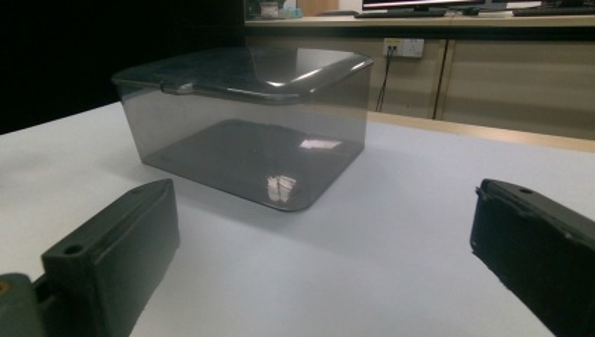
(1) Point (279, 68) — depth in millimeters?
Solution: 271 mm
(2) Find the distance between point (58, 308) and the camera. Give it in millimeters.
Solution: 53 mm
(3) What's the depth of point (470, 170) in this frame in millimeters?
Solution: 304 mm
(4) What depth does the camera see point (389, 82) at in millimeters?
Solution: 1461 mm
